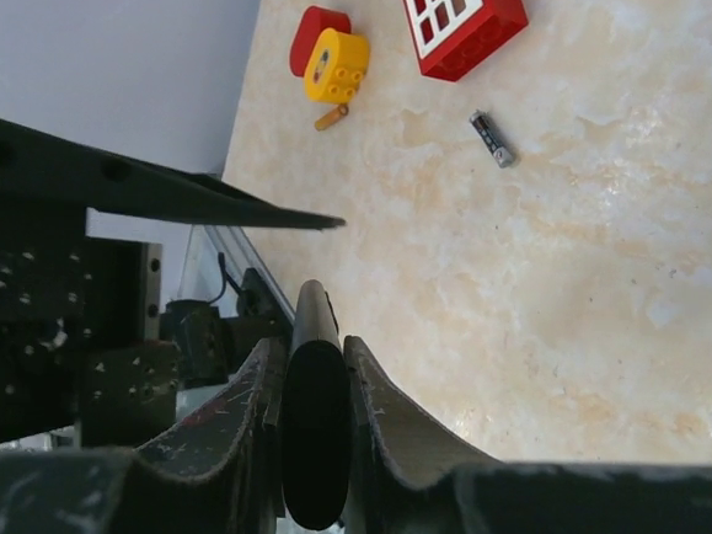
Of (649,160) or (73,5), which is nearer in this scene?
(649,160)

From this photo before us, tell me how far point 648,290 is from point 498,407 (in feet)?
0.42

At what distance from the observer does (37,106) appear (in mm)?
612

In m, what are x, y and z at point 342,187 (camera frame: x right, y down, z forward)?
(-0.013, -0.073, 0.494)

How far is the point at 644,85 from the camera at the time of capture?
0.27 metres

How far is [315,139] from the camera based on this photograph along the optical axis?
527mm

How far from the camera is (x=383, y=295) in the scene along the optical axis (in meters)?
0.45

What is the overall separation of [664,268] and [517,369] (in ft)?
0.36

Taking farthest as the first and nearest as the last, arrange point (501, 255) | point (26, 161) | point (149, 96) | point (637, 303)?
point (149, 96), point (501, 255), point (637, 303), point (26, 161)

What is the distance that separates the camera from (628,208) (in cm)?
28.2

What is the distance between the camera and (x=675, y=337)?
266 mm

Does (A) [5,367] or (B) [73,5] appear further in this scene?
(B) [73,5]

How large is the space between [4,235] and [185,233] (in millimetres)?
694

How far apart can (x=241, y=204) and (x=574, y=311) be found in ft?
0.69

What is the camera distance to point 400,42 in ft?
1.38

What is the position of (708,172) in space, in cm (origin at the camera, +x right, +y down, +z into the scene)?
(16.2, -4.3, 25.2)

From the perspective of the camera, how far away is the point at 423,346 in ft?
1.36

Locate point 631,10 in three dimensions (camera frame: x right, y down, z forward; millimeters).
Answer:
(140, -131, 277)

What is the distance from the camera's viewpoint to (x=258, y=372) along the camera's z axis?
0.359 feet

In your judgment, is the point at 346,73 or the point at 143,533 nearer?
the point at 143,533

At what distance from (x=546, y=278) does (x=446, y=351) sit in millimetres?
100

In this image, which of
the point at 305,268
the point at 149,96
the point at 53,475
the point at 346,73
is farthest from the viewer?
the point at 149,96

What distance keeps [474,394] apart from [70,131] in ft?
1.90
